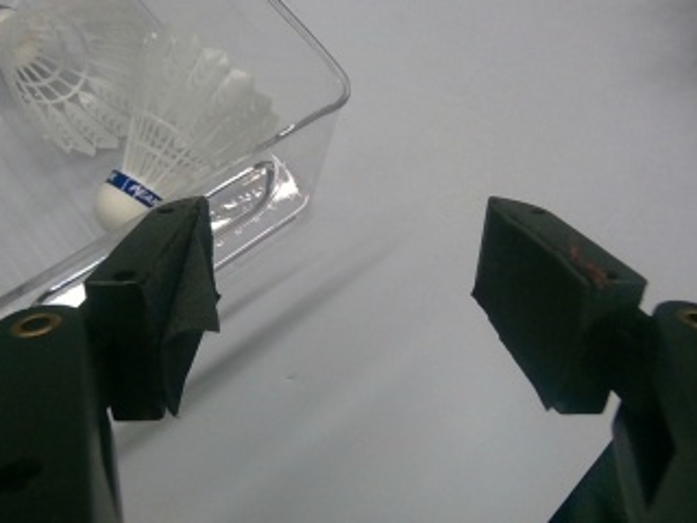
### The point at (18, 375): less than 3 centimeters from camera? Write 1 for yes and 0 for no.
0

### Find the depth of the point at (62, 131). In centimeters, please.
20.4 centimeters.

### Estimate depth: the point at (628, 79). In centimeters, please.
32.0 centimeters.

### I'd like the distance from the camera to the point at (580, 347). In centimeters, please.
8.2 centimeters.

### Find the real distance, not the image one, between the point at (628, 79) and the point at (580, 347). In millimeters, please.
310 millimeters.

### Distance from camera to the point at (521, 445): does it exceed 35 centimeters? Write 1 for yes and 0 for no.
0

